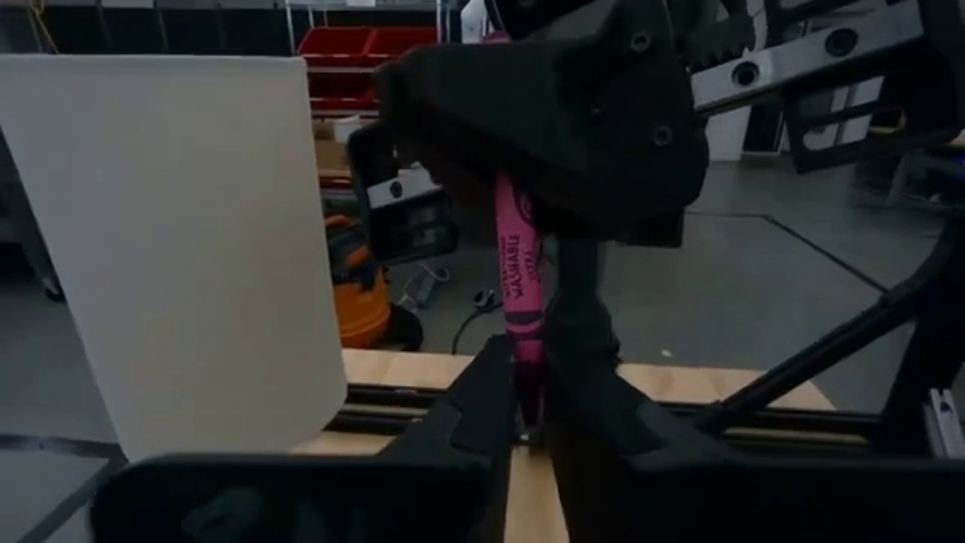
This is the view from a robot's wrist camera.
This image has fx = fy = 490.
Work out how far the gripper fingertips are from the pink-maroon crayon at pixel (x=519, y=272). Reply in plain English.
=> The distance separating the pink-maroon crayon at pixel (x=519, y=272) from the fingertips is 2.1 cm.
